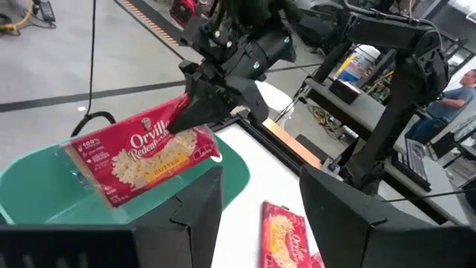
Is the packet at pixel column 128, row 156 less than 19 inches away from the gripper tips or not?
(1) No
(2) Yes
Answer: 2
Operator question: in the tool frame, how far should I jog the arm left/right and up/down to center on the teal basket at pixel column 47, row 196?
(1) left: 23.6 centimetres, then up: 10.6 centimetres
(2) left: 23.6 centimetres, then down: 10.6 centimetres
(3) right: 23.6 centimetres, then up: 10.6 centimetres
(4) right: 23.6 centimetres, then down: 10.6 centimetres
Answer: 2
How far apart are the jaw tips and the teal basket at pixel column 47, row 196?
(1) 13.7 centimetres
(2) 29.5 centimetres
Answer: 2
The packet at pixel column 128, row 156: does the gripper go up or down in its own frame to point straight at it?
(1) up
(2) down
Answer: 2
